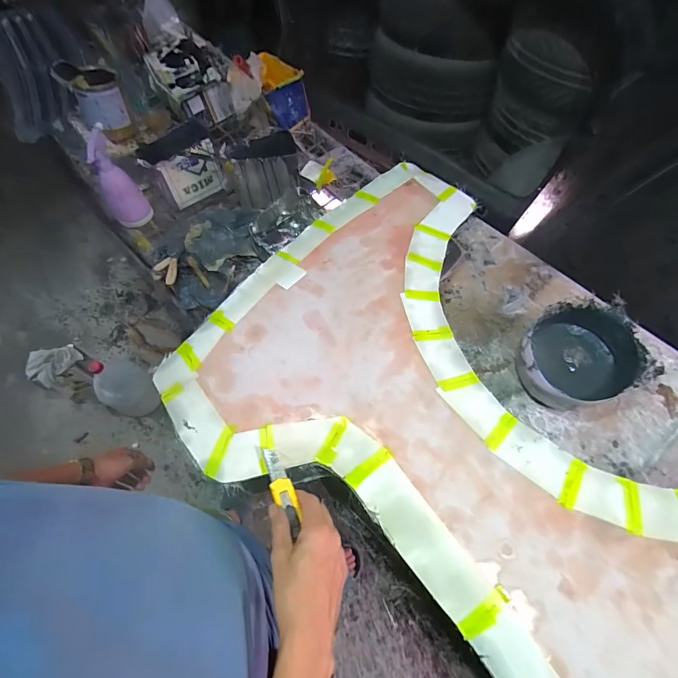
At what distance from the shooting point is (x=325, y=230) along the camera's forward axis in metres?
0.66

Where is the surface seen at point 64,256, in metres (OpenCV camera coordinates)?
(-1.340, -0.405, 1.803)

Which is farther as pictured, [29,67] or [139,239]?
[29,67]

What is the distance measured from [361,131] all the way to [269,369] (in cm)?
165.5

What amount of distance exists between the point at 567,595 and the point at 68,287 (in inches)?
81.25

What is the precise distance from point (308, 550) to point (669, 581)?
1.286 feet

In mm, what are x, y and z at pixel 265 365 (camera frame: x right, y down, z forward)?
(-108, 39, 543)

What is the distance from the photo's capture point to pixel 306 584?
1.094ft

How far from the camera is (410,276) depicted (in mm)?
607

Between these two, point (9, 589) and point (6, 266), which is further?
point (6, 266)

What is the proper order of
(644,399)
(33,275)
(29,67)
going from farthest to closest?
(33,275), (29,67), (644,399)

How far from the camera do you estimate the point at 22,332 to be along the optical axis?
1.60 metres

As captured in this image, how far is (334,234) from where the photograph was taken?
658mm

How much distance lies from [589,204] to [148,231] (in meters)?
1.32

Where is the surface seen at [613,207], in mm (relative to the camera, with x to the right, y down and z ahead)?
(863, -412, 1161)

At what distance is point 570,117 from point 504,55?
0.35 m

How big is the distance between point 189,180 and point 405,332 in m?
0.70

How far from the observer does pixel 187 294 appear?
794 mm

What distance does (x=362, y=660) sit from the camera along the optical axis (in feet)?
3.51

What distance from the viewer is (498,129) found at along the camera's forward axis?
1.61 metres

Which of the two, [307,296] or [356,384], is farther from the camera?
[307,296]

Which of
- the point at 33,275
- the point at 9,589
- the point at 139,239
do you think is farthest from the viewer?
the point at 33,275

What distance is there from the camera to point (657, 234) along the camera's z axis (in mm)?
1114
